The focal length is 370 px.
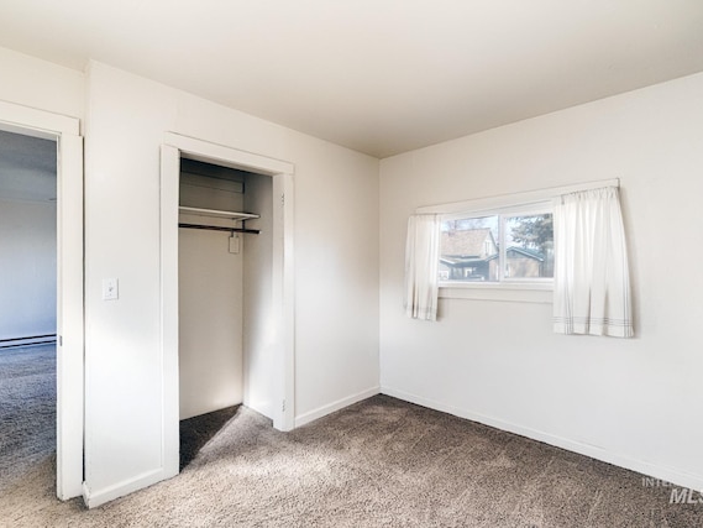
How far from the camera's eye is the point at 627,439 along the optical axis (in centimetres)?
240

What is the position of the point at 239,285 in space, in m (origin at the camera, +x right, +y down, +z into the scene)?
(-1.08, 0.20, 3.54)

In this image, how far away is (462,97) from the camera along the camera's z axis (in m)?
2.48

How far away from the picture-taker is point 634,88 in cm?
236

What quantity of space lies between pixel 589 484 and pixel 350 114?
2858mm

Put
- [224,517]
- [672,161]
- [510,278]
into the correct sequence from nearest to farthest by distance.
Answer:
[224,517] < [672,161] < [510,278]

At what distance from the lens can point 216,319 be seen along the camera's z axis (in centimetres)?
337

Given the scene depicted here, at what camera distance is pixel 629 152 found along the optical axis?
2395 mm

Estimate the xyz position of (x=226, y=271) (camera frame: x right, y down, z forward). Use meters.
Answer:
(-1.17, 0.07, 3.45)

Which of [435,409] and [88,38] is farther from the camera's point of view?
[435,409]

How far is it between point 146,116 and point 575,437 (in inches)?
139

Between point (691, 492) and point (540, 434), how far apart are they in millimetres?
827

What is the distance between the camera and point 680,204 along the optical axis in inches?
87.5

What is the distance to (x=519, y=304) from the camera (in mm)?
2881

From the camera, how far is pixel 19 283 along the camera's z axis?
638 cm

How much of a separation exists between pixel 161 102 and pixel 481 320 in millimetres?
2823

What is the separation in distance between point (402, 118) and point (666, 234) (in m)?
1.87

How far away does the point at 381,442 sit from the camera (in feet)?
9.04

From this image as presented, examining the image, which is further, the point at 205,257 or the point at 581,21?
the point at 205,257

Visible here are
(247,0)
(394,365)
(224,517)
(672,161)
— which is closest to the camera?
(247,0)

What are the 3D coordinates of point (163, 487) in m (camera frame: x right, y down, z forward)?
(-1.10, 1.31, 2.16)

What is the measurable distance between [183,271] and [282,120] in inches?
59.2
